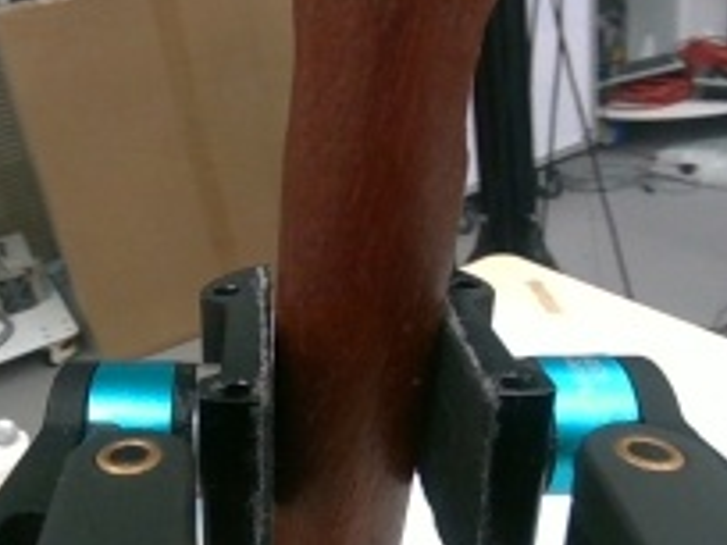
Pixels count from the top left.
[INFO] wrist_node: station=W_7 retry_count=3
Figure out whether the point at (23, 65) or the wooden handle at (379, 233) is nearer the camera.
the wooden handle at (379, 233)
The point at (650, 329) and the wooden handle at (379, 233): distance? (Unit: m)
0.56 meters
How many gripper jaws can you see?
Two jaws
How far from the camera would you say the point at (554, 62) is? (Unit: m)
2.45 meters
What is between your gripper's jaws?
A brown wooden piece
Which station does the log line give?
W_7
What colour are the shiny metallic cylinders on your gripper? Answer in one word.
Turquoise
